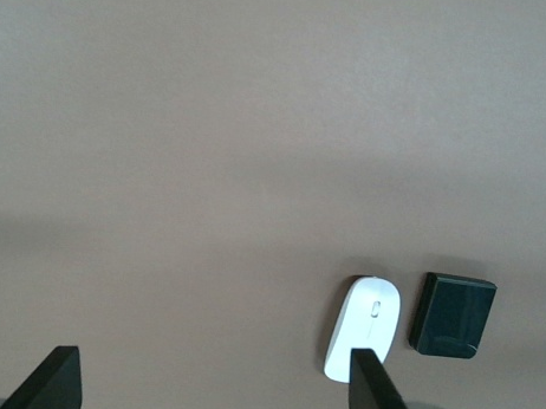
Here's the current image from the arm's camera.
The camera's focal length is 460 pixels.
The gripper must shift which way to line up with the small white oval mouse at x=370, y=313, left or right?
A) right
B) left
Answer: A) right
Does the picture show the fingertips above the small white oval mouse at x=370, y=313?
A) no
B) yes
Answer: A) no
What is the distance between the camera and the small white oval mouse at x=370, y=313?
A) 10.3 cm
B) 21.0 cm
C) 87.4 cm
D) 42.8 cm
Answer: D) 42.8 cm
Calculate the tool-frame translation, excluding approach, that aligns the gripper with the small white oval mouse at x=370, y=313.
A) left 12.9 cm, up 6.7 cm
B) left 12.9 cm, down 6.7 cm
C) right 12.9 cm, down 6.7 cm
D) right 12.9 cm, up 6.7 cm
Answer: C) right 12.9 cm, down 6.7 cm
